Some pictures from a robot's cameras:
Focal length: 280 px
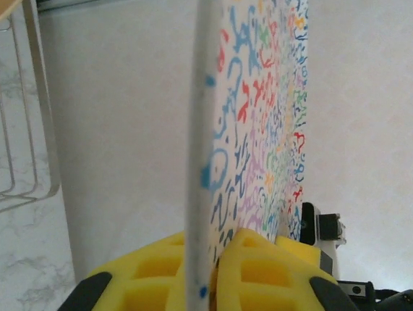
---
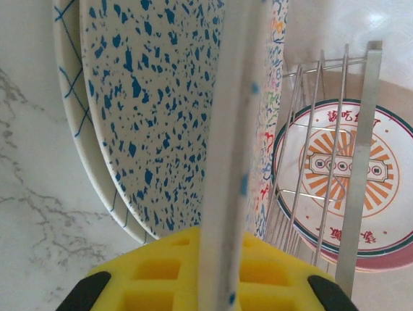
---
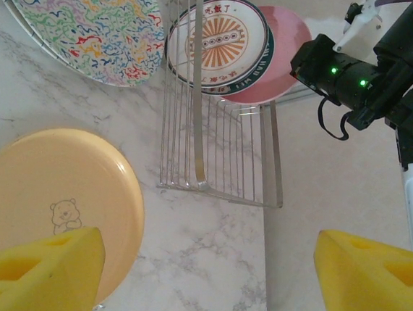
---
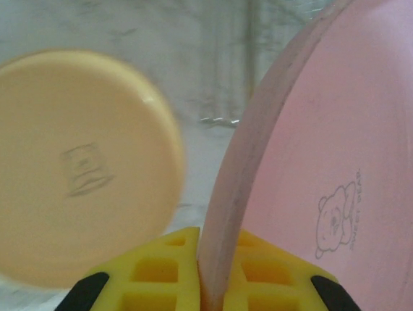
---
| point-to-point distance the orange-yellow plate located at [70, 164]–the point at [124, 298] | 223 mm |
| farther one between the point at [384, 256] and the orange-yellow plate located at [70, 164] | The orange-yellow plate located at [70, 164] |
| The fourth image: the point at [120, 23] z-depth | 283 mm |
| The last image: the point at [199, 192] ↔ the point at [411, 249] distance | 233 mm |
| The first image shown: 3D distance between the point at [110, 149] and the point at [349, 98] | 505 mm |
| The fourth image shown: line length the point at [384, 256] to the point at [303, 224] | 87 mm |
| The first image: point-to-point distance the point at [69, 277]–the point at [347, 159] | 604 mm |
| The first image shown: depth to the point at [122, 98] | 610 mm |
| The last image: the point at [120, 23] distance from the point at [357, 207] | 267 mm |
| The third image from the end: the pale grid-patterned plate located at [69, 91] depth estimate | 97 mm |
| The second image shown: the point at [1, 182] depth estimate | 95 mm |
